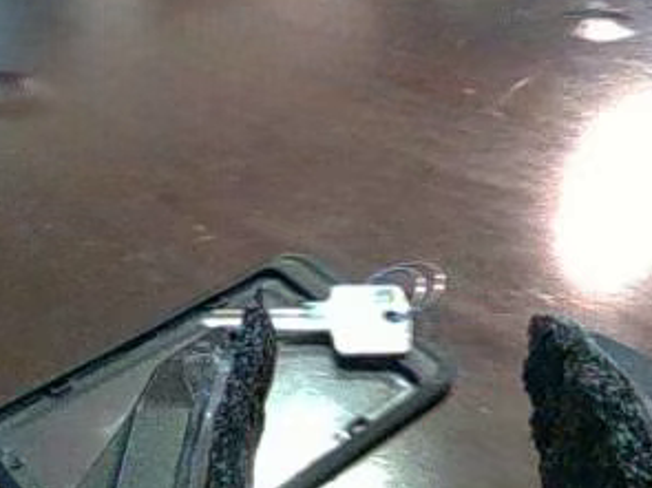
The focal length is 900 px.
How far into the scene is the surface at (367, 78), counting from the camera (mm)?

381

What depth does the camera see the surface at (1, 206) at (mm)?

286

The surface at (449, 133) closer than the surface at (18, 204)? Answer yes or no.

No

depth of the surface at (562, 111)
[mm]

360

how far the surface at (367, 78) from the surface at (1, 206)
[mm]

165

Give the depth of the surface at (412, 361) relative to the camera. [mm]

228

